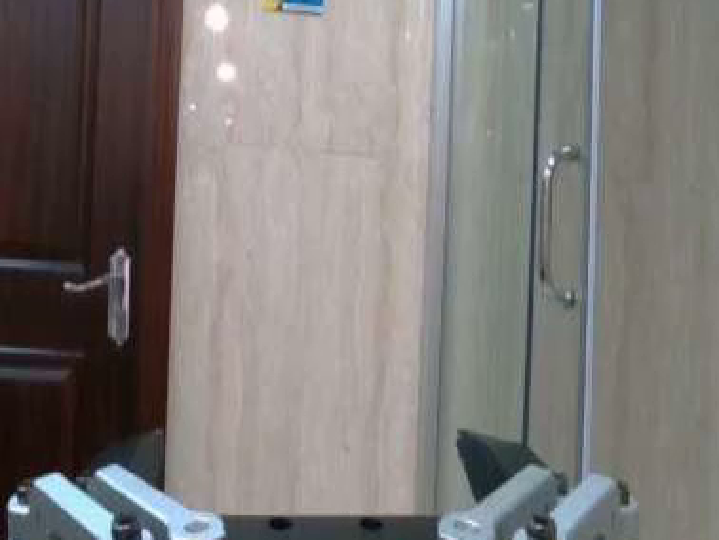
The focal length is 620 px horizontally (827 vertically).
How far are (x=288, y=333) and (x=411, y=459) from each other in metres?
0.311

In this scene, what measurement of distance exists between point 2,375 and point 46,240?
0.223m

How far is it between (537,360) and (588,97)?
270mm

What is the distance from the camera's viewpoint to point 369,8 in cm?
123.8

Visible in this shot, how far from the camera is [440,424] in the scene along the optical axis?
1.223 m

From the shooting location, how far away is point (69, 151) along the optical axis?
3.927ft

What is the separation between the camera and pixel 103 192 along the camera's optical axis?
3.976 ft

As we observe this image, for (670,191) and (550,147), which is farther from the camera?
(670,191)

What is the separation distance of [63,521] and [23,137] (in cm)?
124.0

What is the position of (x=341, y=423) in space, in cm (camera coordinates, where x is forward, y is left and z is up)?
(122.6, 3.9, -22.4)

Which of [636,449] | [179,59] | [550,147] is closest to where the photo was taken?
[550,147]

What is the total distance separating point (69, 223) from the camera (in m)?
1.198

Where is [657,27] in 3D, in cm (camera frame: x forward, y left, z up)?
(137.7, -62.3, 38.7)

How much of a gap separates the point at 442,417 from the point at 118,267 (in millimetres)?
683

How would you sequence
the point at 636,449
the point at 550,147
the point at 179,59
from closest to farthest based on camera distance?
1. the point at 550,147
2. the point at 179,59
3. the point at 636,449

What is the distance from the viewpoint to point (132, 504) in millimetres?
136

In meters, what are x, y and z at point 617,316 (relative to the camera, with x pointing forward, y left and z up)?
(1.308, -0.509, -0.068)

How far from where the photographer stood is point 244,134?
1.182m

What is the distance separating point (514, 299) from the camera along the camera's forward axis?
94.7 centimetres

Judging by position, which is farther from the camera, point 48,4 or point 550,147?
point 48,4

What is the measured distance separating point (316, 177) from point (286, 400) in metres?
0.333

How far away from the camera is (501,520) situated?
0.466ft
